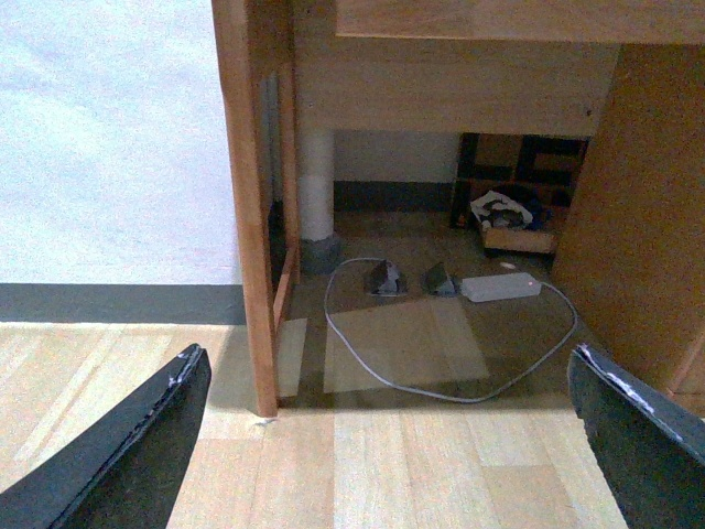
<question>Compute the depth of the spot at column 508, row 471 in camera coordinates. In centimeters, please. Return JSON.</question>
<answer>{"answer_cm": 69.2}</answer>
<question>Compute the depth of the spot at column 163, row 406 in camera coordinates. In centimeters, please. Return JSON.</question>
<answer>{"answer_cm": 7.9}</answer>
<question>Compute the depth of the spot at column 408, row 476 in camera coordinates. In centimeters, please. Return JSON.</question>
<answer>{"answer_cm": 68.2}</answer>
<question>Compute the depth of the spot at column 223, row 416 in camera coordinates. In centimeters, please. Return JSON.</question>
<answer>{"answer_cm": 77.4}</answer>
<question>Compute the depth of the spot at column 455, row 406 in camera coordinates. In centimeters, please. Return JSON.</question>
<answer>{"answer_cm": 80.4}</answer>
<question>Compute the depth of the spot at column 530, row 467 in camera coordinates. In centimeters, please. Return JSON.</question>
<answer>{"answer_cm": 69.6}</answer>
